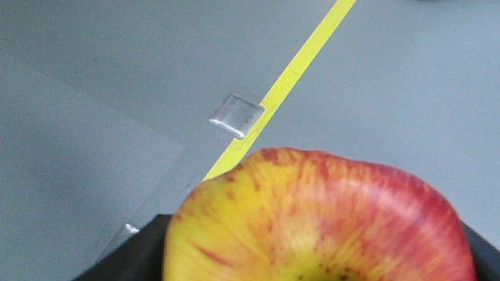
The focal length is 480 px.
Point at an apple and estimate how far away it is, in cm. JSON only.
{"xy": [320, 266], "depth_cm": 10.0}
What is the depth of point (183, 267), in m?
0.10
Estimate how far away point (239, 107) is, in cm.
136.9
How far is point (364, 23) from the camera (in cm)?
151.7
